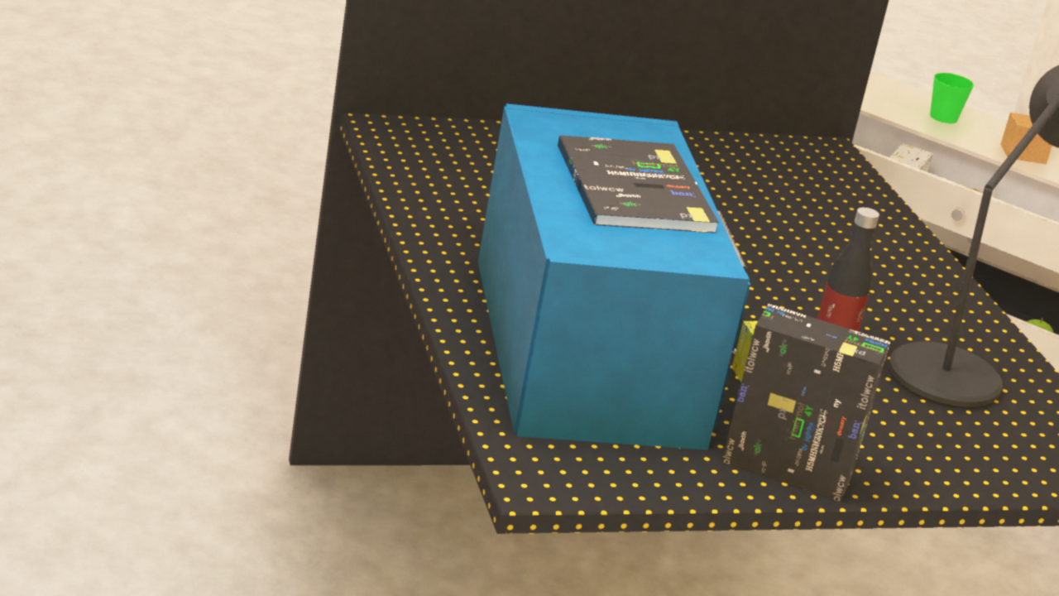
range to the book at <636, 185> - 2.56 m
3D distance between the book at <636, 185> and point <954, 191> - 1.52 m
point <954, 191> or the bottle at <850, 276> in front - the bottle at <850, 276>
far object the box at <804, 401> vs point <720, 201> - point <720, 201>
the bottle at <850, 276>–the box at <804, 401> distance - 0.34 m
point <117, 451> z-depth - 3.55 m
